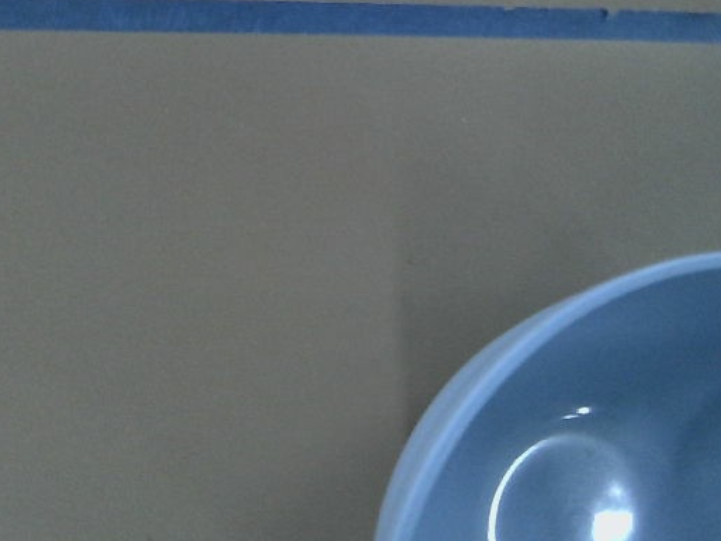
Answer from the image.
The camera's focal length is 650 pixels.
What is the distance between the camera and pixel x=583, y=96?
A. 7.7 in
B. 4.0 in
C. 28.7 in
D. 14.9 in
A. 7.7 in
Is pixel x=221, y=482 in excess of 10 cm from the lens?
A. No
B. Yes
B. Yes
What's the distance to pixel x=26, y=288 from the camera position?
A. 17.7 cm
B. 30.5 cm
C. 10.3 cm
A. 17.7 cm
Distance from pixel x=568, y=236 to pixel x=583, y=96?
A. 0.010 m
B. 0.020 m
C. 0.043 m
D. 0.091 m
C. 0.043 m
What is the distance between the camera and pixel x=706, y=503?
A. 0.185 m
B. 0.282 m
A. 0.185 m
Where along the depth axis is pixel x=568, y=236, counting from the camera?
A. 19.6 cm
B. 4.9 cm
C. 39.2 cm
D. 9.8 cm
A. 19.6 cm
